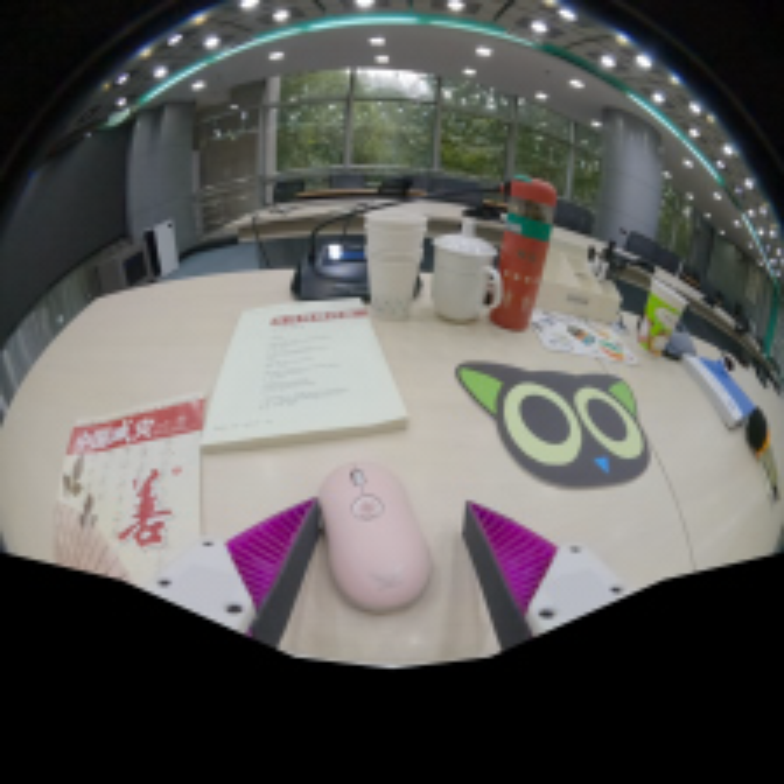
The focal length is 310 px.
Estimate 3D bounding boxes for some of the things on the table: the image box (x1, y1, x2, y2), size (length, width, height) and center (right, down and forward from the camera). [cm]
- pink computer mouse: [318, 462, 430, 612], [8.9, 5.3, 4.1], [-1.2, 8.7, 16.4] cm

